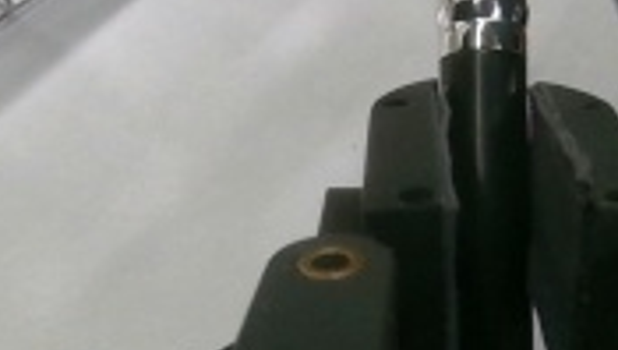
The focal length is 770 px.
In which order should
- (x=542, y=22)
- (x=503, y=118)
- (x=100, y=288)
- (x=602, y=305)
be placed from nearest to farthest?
(x=602, y=305) < (x=503, y=118) < (x=100, y=288) < (x=542, y=22)

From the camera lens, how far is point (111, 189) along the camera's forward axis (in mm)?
223

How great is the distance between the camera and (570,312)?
79 mm

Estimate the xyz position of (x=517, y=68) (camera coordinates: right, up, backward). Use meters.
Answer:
(0.028, 0.014, -0.099)

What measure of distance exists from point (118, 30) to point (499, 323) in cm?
19.9

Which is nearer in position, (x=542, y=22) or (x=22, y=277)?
(x=22, y=277)

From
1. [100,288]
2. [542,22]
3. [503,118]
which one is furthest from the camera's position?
[542,22]

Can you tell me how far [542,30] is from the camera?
0.928ft

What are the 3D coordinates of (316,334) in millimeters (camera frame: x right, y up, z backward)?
(1, -13, -65)

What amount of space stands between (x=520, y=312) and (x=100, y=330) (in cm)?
12.8

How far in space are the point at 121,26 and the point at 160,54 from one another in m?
0.018

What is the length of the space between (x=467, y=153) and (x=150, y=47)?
17.8cm

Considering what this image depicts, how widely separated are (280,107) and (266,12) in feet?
0.148

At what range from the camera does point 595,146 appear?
0.289 feet

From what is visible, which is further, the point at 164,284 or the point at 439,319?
the point at 164,284

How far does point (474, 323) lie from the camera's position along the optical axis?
0.096 m

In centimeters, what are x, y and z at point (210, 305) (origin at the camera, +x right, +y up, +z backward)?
(-2.4, -3.4, -20.2)

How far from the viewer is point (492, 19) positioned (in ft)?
0.323

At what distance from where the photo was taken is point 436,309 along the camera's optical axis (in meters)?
0.081

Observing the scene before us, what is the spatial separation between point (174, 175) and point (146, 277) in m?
0.034

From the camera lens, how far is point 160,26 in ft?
0.871

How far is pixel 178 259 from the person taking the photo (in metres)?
0.210
